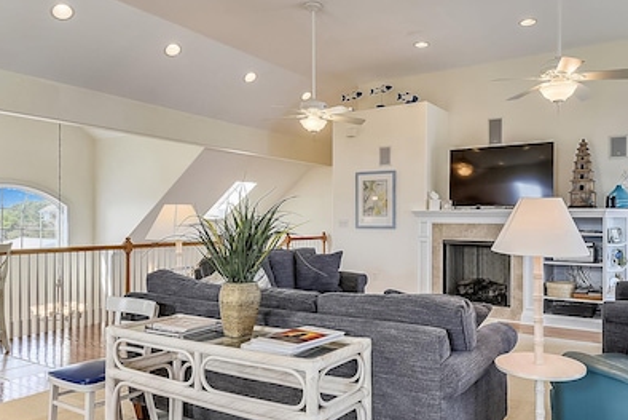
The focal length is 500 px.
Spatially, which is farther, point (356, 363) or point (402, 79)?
point (402, 79)

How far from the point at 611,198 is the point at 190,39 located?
5.23m

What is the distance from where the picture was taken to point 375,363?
7.63 feet

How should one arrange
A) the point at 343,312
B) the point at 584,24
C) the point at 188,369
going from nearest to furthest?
the point at 343,312
the point at 188,369
the point at 584,24

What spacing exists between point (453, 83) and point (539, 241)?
518 cm

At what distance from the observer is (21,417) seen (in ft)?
11.9

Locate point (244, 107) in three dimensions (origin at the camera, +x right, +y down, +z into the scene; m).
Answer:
(-0.99, -1.52, 7.79)

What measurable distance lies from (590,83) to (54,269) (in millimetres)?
6841

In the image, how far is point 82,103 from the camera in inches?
248

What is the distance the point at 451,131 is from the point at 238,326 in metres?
5.37

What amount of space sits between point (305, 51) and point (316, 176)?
3893 millimetres

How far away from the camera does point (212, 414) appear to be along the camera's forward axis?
3086 mm

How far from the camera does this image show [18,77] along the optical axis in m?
5.78

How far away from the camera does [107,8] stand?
5347 mm

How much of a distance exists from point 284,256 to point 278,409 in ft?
9.23

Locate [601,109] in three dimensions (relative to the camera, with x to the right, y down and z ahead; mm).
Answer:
(3525, -1236, 5757)

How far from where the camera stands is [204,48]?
6.34 metres

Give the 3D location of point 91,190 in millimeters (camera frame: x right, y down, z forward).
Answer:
(-4039, -343, 10043)

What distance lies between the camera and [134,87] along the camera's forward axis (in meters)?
6.54

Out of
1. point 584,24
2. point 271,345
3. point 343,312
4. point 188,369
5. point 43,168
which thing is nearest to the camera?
point 271,345

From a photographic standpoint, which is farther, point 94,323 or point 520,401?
point 94,323

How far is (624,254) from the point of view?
545 centimetres

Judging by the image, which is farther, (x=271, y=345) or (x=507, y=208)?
(x=507, y=208)
